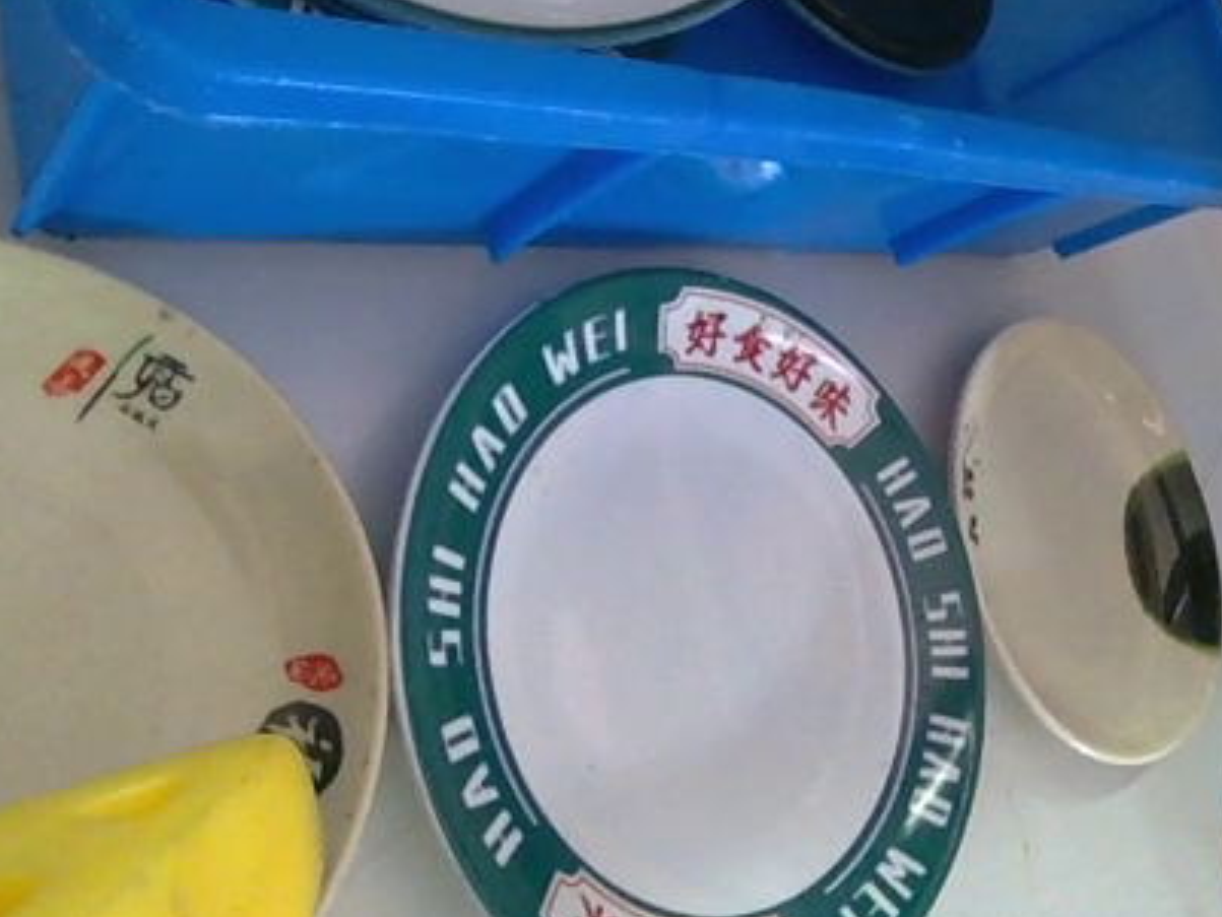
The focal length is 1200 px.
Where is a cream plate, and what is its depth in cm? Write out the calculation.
Location: (1080, 504)
Edges: (1032, 321), (1147, 760)
Apparent size = sqrt((1147 - 1032)^2 + (760 - 321)^2) = 454 px
Physical size ≈ 14.9 cm
Distance = focal length * physical size / apparent size = 1200 * 14.9 / 454 = 39.4 cm
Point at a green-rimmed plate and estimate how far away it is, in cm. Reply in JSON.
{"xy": [687, 638], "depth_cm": 29.4}
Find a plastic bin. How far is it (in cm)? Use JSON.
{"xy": [181, 114], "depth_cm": 17.2}
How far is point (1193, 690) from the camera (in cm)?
41.7
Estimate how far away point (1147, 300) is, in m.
0.511
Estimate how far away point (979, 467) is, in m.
0.392
